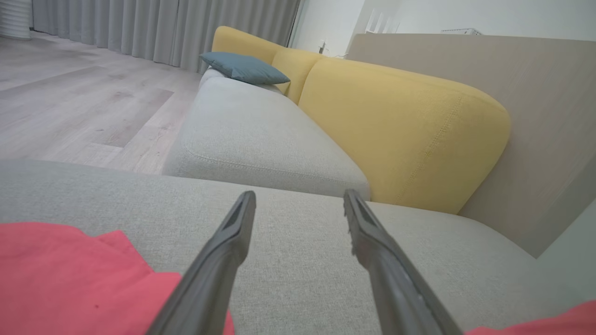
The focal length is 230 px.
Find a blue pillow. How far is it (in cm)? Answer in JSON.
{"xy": [243, 68], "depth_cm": 146.1}
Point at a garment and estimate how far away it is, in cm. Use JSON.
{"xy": [81, 287], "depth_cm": 14.6}
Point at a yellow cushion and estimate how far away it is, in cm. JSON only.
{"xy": [419, 127], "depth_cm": 62.1}
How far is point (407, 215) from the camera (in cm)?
47.0
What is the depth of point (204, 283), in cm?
6.2
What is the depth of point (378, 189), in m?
0.724
